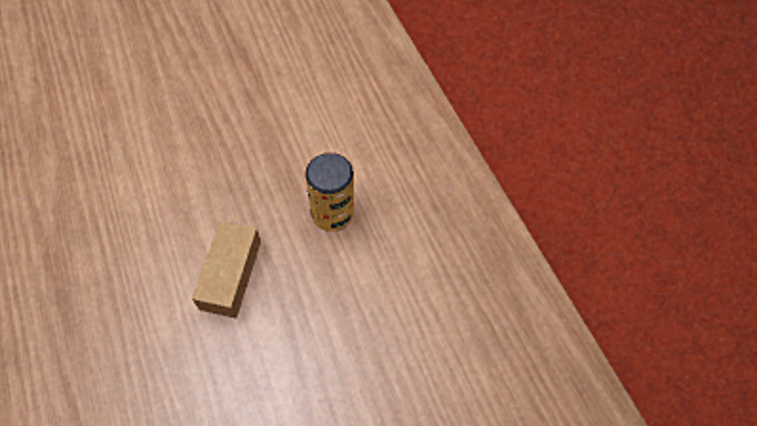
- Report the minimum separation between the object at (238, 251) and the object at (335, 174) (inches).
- 3.3 inches
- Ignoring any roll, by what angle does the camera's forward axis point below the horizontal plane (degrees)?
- 62°
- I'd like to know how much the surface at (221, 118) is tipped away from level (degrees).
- 0°
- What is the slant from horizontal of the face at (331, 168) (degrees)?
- 0°
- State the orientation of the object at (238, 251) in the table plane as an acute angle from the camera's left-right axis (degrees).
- 79°
